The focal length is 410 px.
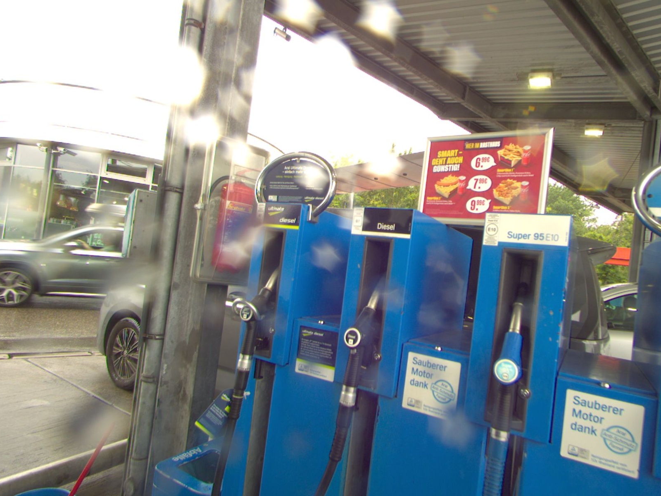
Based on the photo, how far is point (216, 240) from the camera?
1.79 m

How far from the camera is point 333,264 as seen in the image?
148 cm

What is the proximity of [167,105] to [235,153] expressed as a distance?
1.71 feet

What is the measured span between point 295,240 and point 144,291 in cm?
306

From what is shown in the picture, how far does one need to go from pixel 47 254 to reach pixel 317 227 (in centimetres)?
750

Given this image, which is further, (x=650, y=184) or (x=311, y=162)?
(x=650, y=184)

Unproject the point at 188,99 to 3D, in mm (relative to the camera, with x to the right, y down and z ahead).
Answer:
(-690, -696, 2054)

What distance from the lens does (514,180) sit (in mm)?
1338

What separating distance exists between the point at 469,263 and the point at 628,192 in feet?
50.2

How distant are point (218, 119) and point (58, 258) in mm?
6782

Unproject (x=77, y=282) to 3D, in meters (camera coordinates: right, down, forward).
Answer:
(-4.48, 0.60, 7.52)

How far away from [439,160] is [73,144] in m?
14.7

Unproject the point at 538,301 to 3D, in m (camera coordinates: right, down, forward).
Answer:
(1.12, 0.28, 2.13)

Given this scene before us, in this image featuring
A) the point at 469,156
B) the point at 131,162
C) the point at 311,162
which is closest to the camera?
the point at 469,156

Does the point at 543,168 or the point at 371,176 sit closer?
the point at 543,168

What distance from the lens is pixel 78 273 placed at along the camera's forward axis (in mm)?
7530

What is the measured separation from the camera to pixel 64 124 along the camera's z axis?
1324 cm

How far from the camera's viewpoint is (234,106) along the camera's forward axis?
197 centimetres

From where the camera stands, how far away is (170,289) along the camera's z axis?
3660 mm

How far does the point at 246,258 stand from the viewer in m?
1.95

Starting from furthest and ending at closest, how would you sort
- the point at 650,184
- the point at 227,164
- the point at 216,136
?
the point at 650,184 > the point at 216,136 > the point at 227,164

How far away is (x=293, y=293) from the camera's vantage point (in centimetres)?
293

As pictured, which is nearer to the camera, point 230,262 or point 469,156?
point 469,156
